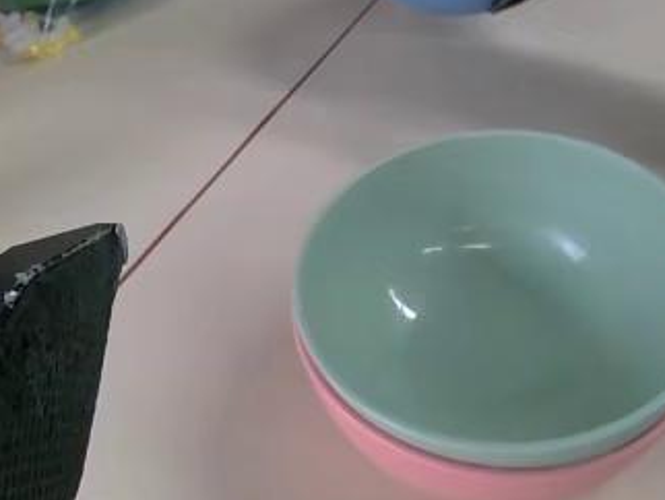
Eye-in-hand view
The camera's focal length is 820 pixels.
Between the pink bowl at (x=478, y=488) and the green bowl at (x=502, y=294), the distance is 0.10 meters.
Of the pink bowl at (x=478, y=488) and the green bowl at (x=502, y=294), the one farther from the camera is the green bowl.
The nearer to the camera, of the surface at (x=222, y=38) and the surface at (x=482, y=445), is the surface at (x=482, y=445).
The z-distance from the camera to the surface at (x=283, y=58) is 0.44 meters.
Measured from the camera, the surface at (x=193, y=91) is 0.42 meters away.
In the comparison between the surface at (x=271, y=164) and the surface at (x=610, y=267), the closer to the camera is the surface at (x=610, y=267).
